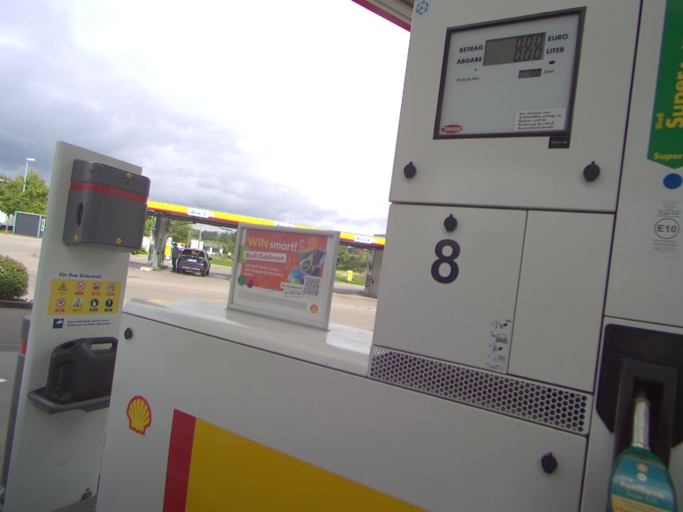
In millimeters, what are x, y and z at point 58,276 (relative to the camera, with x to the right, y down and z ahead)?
(-10325, 730, 15230)

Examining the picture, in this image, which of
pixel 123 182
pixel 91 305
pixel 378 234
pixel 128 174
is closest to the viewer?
pixel 123 182

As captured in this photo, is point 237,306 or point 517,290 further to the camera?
point 517,290

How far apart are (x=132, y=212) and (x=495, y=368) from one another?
8377 millimetres

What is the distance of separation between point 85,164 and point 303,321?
11427mm

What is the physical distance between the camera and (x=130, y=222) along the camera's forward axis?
1999 mm

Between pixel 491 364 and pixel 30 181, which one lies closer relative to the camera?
pixel 491 364

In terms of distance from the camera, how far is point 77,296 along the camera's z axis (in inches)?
451

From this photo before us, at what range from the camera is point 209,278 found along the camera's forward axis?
23.8m

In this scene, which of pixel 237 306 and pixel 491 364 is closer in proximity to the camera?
pixel 491 364

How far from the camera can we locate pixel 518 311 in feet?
89.4

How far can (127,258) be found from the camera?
2201 mm

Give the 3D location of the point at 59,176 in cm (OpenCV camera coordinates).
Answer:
(-127, -34, 189)

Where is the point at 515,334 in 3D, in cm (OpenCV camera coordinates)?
(744, 324, 1806)

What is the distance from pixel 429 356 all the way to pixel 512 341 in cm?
798

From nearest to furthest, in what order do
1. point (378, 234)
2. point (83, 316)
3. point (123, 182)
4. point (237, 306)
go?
point (123, 182) → point (83, 316) → point (237, 306) → point (378, 234)

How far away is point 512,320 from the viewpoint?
24747 mm

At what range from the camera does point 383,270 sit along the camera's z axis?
28167 mm

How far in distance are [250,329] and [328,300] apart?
13.5 meters

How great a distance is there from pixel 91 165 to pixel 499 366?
29.3 ft

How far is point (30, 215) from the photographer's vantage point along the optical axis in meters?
43.9

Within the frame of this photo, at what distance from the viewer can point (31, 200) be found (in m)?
48.3

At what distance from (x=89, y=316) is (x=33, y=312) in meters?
0.91
